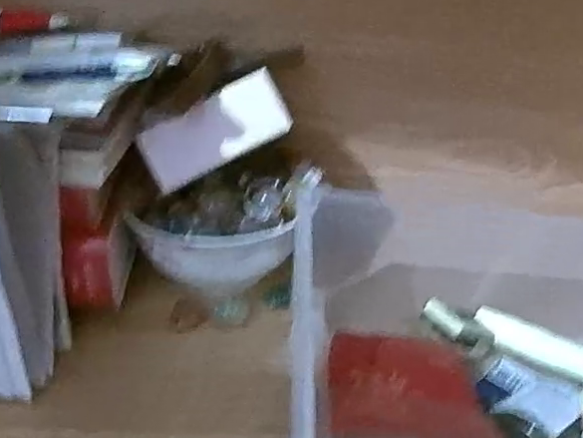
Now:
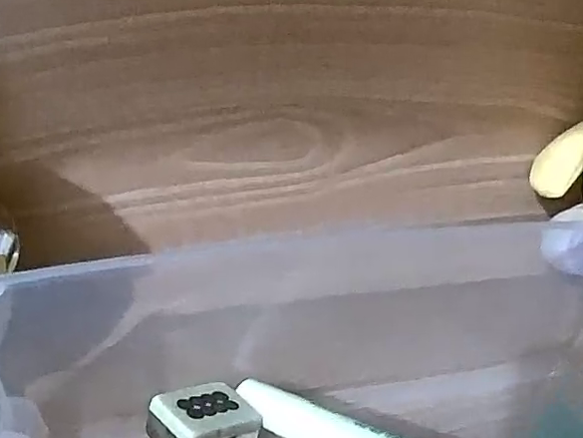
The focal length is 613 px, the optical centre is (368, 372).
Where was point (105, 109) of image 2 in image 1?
[384, 104]
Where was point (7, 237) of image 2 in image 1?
[317, 174]
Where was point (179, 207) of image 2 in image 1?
[420, 190]
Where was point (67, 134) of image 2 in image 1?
[352, 115]
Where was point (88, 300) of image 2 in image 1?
[397, 225]
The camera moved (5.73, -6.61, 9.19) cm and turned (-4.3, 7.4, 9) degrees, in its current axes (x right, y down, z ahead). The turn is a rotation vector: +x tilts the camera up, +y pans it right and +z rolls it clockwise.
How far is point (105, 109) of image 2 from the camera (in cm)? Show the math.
In image 1: (384, 104)
Lens distortion: too large to triangulate
Depth by eye ~ 24.0 cm
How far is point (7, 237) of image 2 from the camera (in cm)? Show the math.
In image 1: (317, 174)
Lens distortion: too large to triangulate
Depth by eye ~ 21.2 cm
